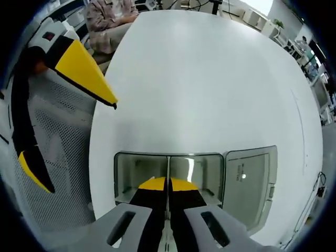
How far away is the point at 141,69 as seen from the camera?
0.615ft

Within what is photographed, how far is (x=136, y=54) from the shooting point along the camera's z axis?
0.200 metres

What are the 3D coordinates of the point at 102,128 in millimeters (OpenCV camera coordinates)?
(-108, 0, 161)

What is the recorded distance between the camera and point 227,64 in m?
0.189

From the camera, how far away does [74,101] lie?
144 millimetres

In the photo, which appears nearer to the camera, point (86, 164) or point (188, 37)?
point (86, 164)

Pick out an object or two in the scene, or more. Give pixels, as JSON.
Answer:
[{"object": "thin clear divider", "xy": [168, 167]}]

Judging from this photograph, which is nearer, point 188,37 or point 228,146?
point 228,146

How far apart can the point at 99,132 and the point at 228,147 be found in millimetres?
207

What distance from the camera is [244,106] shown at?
16.3cm

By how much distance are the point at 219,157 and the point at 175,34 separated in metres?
0.309

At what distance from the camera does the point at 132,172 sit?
0.467 ft

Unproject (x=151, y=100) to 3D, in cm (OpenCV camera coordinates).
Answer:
(-2.7, -4.4, 17.0)

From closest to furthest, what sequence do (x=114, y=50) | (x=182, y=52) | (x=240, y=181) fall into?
1. (x=240, y=181)
2. (x=182, y=52)
3. (x=114, y=50)

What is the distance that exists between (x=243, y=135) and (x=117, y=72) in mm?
262

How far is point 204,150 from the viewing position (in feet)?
0.487

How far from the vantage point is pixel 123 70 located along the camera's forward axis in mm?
190

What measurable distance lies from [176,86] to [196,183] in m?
0.153
